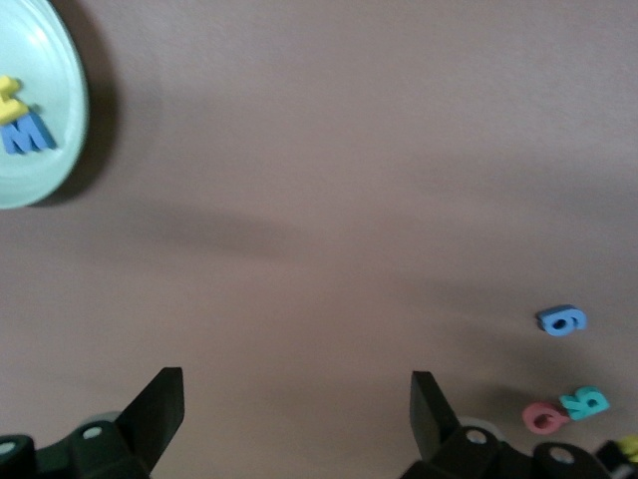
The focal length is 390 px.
Shift the hand to face the pale green plate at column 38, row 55: how much over and up or down? Use a full sentence.
The horizontal and vertical correction to target the pale green plate is 0.209 metres to the left and 0.195 metres up.
What's the approach-axis offset to the pale green plate from the fingertips? Use a full sentence.
Along the tool axis, the pale green plate sits beyond the tool tip by 0.149 metres.
